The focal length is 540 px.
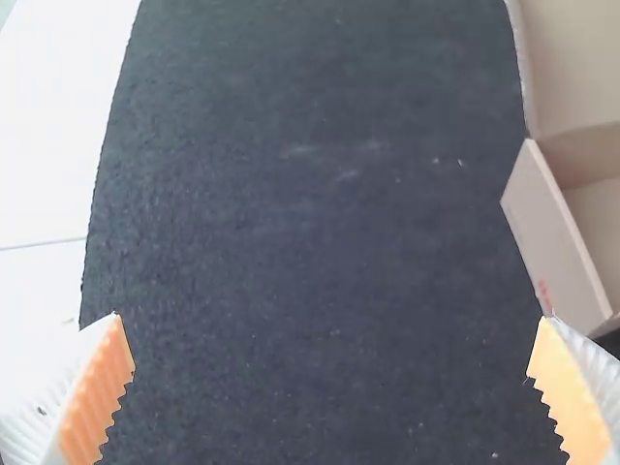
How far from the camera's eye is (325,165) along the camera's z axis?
1.357 ft

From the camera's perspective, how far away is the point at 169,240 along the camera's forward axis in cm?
39.3

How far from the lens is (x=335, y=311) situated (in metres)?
0.363

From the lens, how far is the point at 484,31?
476 mm

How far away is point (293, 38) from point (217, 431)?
14.05 inches

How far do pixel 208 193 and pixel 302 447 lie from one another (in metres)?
0.206

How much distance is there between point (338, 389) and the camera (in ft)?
1.117

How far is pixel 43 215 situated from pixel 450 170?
1.175 ft

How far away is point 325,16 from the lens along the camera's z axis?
492 millimetres

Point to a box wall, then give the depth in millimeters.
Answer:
[552,242], 318 millimeters

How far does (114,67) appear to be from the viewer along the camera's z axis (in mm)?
487

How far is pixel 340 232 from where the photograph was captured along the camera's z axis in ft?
1.274

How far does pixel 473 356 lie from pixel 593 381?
25.9 cm

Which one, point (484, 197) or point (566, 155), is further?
point (484, 197)

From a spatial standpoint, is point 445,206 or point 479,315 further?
point 445,206

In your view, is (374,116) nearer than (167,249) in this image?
No

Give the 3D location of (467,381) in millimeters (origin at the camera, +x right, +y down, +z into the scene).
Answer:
(89, 93, 338)

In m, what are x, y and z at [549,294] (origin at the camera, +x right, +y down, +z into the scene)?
(0.148, 0.036, 0.340)
